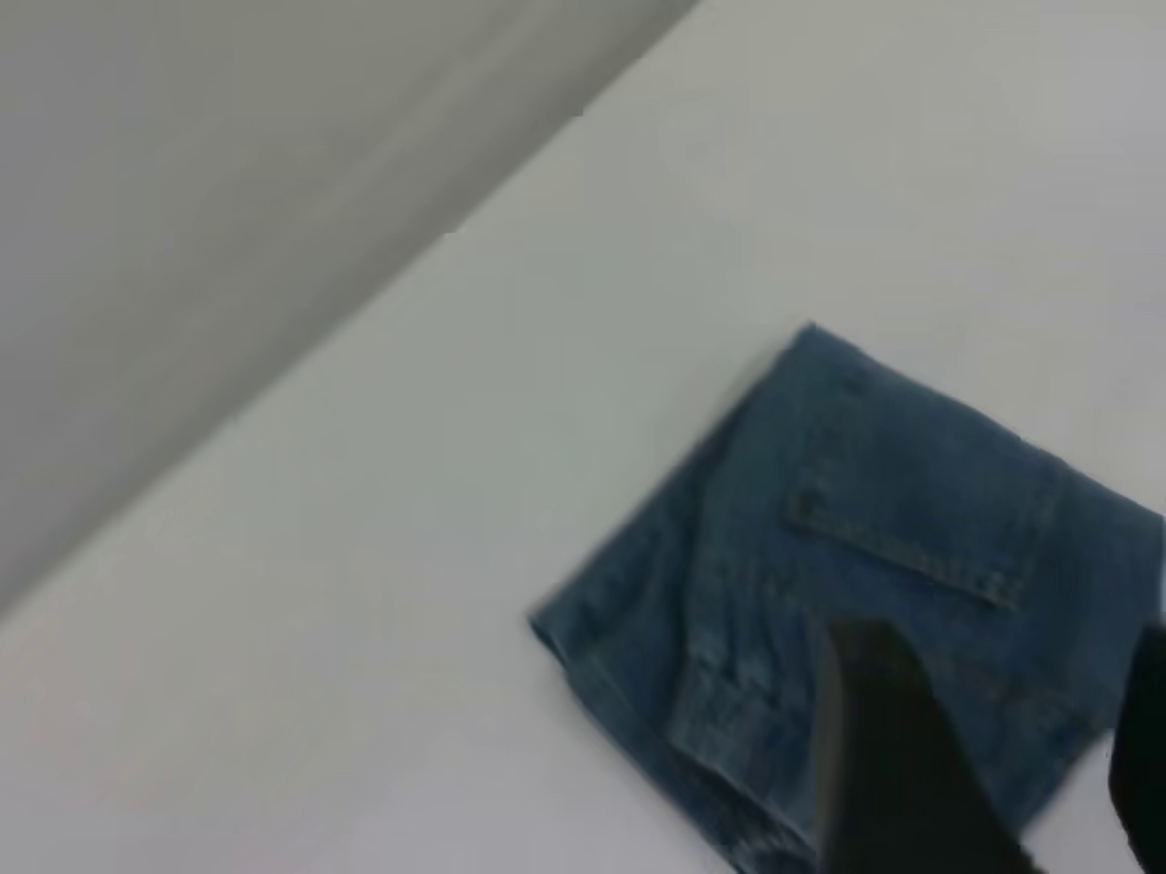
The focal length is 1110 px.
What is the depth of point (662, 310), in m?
0.708
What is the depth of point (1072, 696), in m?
0.509
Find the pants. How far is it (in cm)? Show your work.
Location: (875, 528)
Opposite edges: (693, 452), (1053, 794)
Apparent size = √((1053 − 693)² + (794 − 452)²) = 497 px
Actual size ≈ 25.0 cm
Distance from the camera = focal length × actual size / apparent size = 1110 × 25.0 / 497 = 55.8 cm
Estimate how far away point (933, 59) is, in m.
0.795
